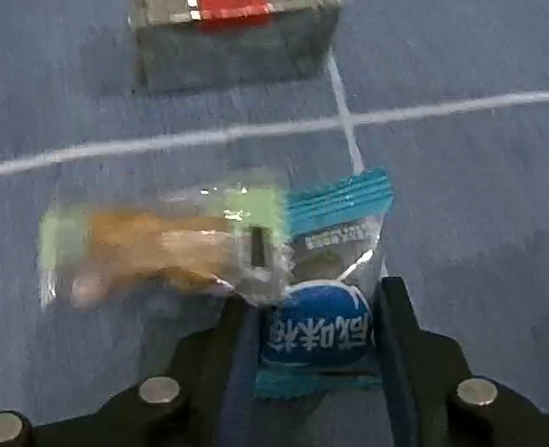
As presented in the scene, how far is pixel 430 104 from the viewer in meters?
0.164

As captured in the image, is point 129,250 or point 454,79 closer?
point 129,250

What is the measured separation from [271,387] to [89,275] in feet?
0.167

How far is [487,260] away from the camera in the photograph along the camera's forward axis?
0.498 feet

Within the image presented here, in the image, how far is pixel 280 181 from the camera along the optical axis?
0.153 m

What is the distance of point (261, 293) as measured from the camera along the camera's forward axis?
0.112 m

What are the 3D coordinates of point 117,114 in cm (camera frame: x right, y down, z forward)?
(-4.9, -3.2, 15.4)

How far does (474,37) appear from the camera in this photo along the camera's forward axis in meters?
0.174

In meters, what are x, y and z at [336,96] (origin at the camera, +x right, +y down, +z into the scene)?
(0.020, -0.040, 0.162)

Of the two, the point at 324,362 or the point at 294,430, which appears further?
the point at 294,430

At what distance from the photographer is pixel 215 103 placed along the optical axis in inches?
6.21

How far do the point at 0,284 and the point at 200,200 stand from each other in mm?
72

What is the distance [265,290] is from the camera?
4.42 inches

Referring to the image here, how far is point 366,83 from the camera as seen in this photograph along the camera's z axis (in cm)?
16.4

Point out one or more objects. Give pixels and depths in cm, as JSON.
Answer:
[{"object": "blue snack packet", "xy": [321, 330], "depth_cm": 11.3}, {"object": "red label", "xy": [236, 14], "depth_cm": 12.7}]

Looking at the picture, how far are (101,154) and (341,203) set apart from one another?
7.5 centimetres

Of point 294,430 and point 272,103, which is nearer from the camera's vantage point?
point 294,430

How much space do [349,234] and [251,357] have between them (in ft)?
0.115
